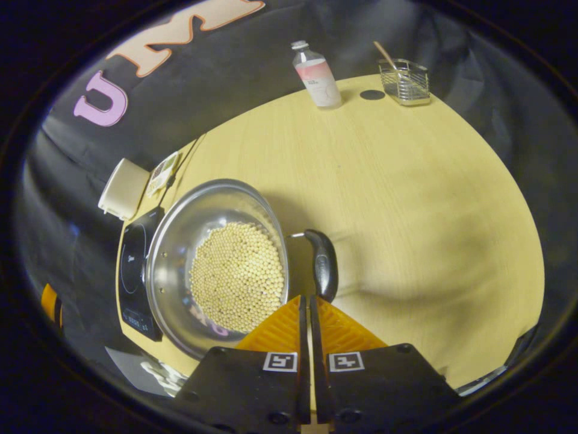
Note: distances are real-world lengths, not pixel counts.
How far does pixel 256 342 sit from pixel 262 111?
552 mm

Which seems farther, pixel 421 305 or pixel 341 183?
pixel 341 183

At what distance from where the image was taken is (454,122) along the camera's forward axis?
0.665 ft

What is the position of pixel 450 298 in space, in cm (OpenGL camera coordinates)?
(16.6, -9.7, -13.1)

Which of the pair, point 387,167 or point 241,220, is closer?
point 387,167

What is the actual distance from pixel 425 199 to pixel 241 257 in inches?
10.20

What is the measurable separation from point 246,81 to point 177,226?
435 millimetres

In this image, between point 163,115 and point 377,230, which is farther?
point 163,115

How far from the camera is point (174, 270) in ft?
0.92

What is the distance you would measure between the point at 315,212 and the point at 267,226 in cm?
6.8

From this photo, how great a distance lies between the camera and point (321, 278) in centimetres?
14.4

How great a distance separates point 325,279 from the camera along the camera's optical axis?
0.467ft

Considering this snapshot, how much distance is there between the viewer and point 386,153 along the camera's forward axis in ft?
0.79

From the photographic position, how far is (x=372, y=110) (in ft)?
0.95

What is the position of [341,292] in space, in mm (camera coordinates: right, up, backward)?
(56, -95, -193)

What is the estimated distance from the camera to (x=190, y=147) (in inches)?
21.92

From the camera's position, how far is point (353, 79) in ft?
1.22
